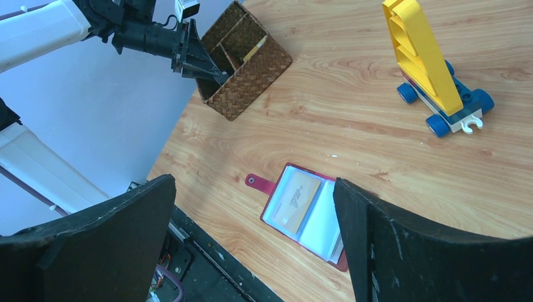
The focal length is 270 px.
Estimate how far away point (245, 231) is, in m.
0.45
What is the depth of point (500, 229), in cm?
25.3
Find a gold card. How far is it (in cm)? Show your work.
Location: (302, 185)
Opposite edges: (282, 226), (308, 175)
Apparent span = √((308 − 282)² + (226 − 175)²) = 57 px
True span ≈ 8.4 cm
Distance = focal length × true span / apparent span = 270 × 8.4 / 57 = 39.8 cm
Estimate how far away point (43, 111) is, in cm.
61.9
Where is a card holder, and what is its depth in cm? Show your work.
Location: (298, 213)
Opposite edges: (288, 236), (326, 176)
Apparent span = √((326 − 288)² + (236 − 176)²) = 71 px
True span ≈ 10.1 cm
Distance = focal length × true span / apparent span = 270 × 10.1 / 71 = 38.4 cm
